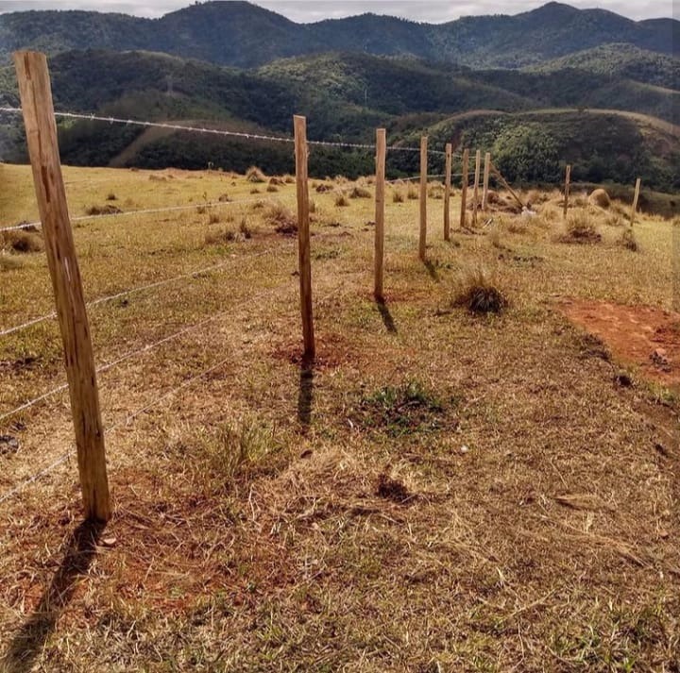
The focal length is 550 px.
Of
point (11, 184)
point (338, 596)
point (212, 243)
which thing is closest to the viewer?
point (338, 596)

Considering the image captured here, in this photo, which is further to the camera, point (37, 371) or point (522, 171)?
point (522, 171)

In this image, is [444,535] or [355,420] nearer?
[444,535]

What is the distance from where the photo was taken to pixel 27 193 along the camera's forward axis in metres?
16.5

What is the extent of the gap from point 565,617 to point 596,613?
0.16 metres

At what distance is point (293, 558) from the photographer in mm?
2861

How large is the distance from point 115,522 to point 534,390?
3.45 meters

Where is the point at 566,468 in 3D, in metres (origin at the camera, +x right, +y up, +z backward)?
(1.51, -0.88, -3.70)

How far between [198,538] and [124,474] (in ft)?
2.60

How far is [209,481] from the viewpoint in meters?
3.38

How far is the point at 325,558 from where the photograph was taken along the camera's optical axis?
113 inches

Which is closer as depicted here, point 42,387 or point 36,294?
point 42,387

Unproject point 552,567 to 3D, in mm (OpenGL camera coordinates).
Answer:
(1093, -1192, -2848)

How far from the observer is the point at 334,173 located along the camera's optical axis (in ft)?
115

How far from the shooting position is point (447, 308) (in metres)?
6.94

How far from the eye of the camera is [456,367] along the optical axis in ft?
17.1

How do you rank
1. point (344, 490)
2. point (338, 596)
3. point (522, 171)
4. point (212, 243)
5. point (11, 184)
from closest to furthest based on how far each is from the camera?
1. point (338, 596)
2. point (344, 490)
3. point (212, 243)
4. point (11, 184)
5. point (522, 171)

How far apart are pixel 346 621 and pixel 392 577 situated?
36 cm

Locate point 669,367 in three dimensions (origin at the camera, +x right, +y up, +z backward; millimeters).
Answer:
(3213, -304, -5395)

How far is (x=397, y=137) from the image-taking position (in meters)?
60.4

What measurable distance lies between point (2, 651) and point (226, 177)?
24300mm

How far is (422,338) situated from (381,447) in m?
2.26

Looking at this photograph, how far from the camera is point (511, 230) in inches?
532
